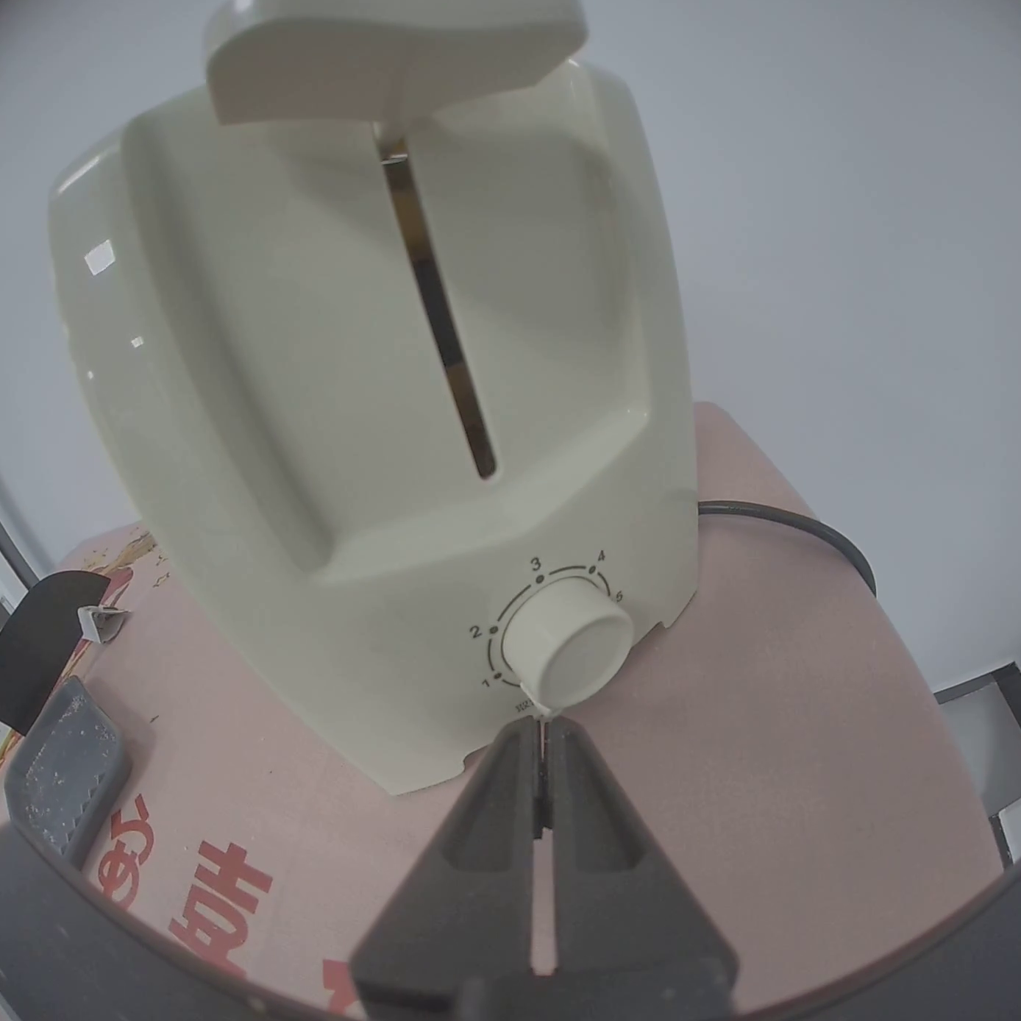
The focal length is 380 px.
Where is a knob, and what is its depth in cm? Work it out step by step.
Location: (569, 638)
Endpoints: (521, 686), (609, 598)
Size in the image = √((609 - 521)² + (686 - 598)²) = 124 px
True size ≈ 2.7 cm
Depth = focal length × true size / size in the image = 380 × 2.7 / 124 = 8.3 cm
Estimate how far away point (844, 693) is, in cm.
9.4
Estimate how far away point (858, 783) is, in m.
0.071
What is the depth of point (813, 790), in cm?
7.5
